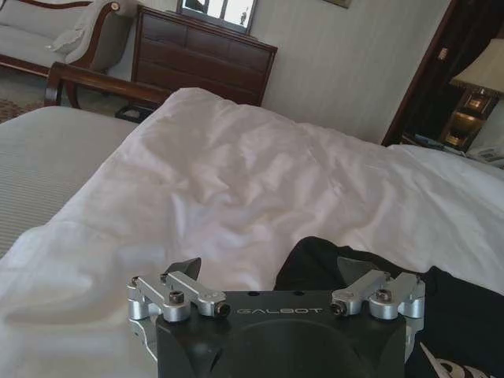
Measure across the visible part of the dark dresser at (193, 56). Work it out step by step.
Real size ≈ 111.7 cm
Opposite edges: (136, 42), (269, 75)
Size in pixels = sqrt((269 - 136)^2 + (75 - 42)^2) = 137 px
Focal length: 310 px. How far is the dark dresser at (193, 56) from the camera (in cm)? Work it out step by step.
Distance from the camera = focal length * real size / size in pixels = 310 * 111.7 / 137 = 252.8 cm
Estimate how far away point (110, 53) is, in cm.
252.1
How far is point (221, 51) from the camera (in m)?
2.567
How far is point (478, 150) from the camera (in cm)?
198.8
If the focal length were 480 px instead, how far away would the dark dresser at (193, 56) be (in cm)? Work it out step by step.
Distance from the camera = focal length * real size / size in pixels = 480 * 111.7 / 137 = 391.4 cm
